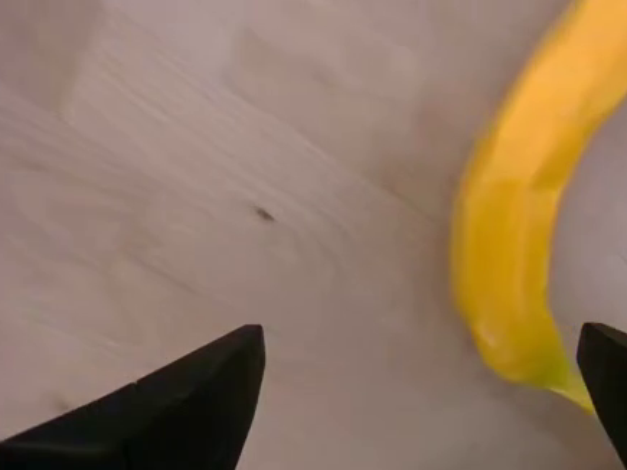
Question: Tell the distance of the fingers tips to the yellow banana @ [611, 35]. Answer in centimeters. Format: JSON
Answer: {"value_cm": 10.3}

